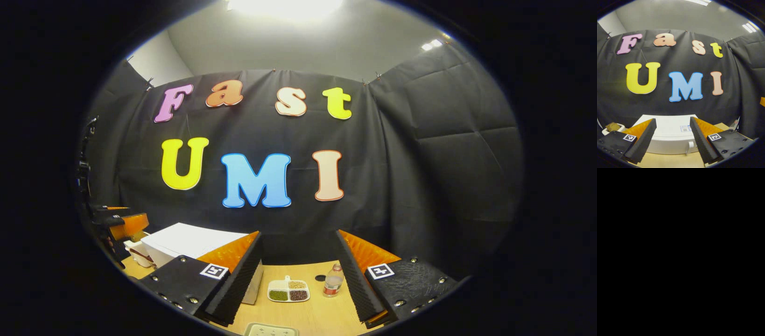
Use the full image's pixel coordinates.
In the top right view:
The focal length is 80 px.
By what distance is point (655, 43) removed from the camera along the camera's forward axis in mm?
708

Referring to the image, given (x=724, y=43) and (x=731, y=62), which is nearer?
(x=731, y=62)

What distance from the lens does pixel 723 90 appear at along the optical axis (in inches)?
31.15

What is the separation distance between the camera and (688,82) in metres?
0.71

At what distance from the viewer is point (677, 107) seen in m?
0.68

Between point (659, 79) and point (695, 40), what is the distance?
79.1cm

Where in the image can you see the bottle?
[734,123]

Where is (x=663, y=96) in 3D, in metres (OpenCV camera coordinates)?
(-0.153, 0.128, 0.649)

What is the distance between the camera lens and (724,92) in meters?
0.79

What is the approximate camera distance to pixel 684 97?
688 mm

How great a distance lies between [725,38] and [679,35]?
1.05m

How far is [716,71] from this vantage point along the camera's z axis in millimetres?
793

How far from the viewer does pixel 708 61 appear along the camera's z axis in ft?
2.67

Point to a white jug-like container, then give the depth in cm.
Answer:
[622, 128], 34.7 cm

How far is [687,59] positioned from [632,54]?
23.35 inches

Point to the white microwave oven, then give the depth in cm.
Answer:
(669, 137), 25.8 cm

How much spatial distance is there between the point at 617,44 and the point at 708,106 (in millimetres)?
1407

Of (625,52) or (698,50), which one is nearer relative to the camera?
(625,52)

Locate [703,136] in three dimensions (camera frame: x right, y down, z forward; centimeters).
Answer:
(3.1, 7.5, 7.0)
